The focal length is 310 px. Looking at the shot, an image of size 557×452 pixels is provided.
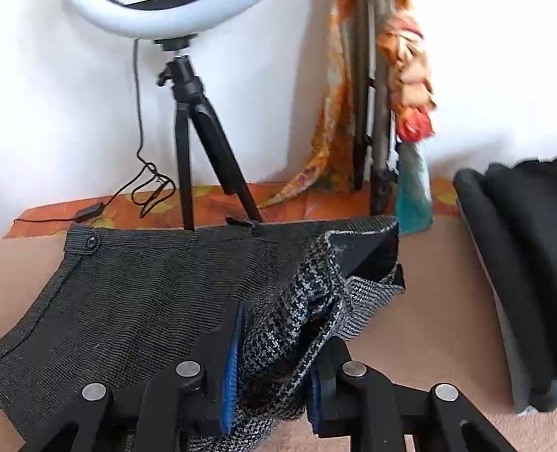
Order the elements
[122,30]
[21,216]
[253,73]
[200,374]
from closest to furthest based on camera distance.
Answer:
[200,374]
[122,30]
[253,73]
[21,216]

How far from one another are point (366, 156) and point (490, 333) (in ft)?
0.814

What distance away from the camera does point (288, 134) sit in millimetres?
384

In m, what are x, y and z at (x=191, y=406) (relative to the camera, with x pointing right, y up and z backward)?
(-0.021, -0.043, -0.063)

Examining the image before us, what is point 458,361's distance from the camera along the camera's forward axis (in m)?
0.215

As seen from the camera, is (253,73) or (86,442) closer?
(86,442)

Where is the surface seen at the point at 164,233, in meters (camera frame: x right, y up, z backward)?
(-0.131, -0.008, -0.338)

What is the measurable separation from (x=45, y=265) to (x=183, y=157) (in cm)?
30.7

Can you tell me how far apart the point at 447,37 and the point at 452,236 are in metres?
0.237

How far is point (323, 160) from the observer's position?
14.23 inches

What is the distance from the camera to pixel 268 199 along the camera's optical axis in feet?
1.337

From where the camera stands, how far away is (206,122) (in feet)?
0.945

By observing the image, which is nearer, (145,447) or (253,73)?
(145,447)

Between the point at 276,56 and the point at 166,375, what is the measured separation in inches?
13.36

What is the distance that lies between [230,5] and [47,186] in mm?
483

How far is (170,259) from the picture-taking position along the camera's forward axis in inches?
12.44

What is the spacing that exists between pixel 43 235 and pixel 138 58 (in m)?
0.368

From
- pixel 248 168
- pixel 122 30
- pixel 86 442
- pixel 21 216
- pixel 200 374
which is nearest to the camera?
pixel 86 442

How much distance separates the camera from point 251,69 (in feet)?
1.074

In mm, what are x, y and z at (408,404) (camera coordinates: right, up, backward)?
(34, -45, -64)

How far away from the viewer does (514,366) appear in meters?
0.179

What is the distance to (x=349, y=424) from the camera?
2.44 inches

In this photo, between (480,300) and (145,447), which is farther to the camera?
(480,300)
